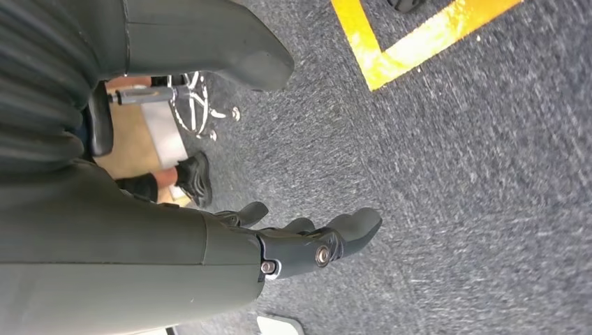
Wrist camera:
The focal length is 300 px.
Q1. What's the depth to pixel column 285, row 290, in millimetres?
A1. I'd say 1374 millimetres.

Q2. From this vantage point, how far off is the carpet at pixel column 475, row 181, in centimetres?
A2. It's 62.5 centimetres away.

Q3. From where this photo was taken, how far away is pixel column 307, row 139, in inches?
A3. About 38.3 inches from the camera.

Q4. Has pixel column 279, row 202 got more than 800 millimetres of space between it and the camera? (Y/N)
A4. Y

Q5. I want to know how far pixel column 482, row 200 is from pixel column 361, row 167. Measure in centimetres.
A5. They're about 30.8 centimetres apart.

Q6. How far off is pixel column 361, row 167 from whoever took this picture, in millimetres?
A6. Pixel column 361, row 167 sits about 841 millimetres away.

